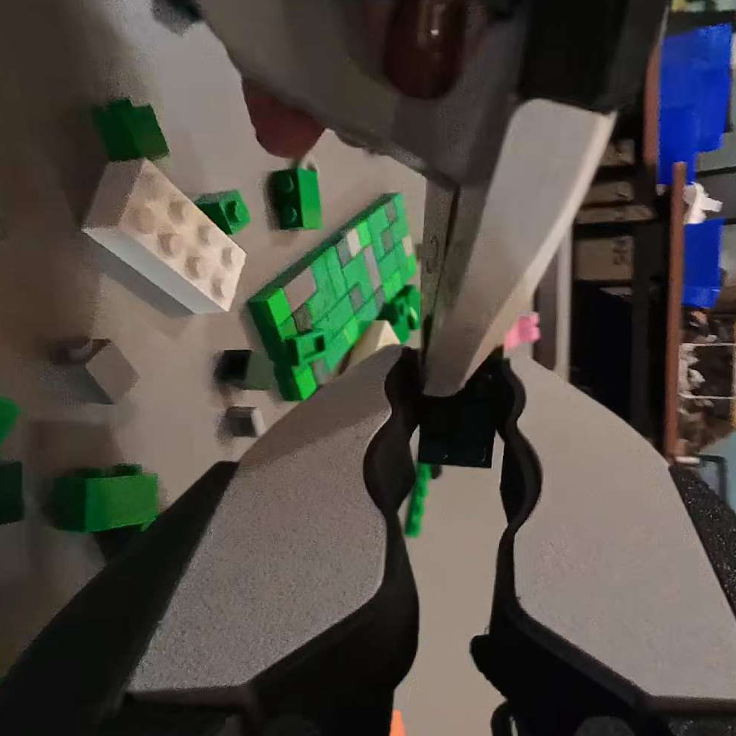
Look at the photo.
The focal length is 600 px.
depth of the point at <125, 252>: 13 centimetres
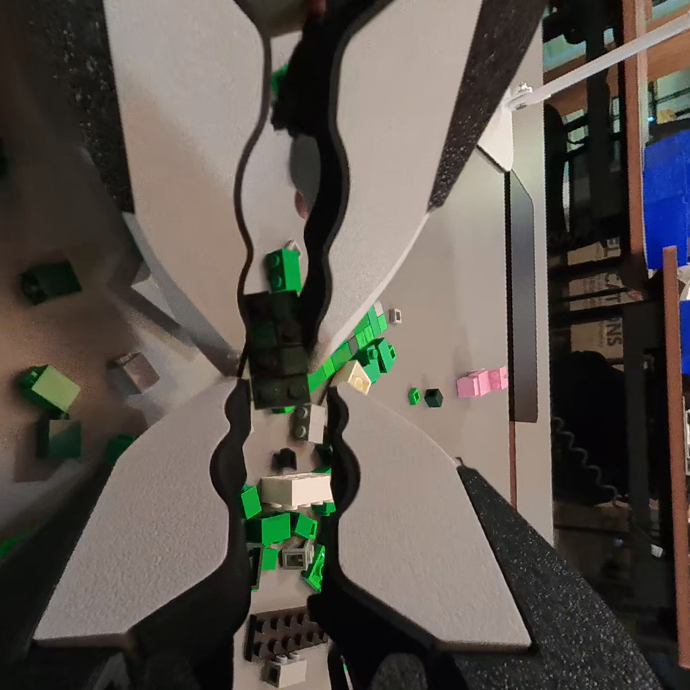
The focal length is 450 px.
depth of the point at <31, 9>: 7 centimetres
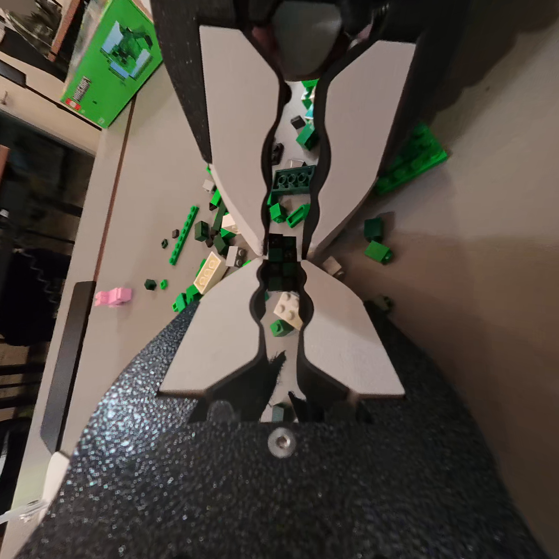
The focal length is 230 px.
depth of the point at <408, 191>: 12 centimetres
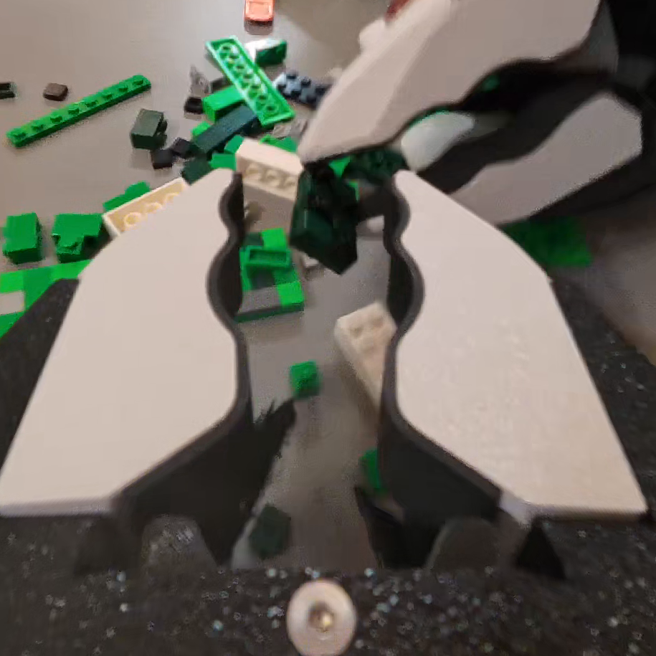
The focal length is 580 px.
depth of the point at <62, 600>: 6 centimetres
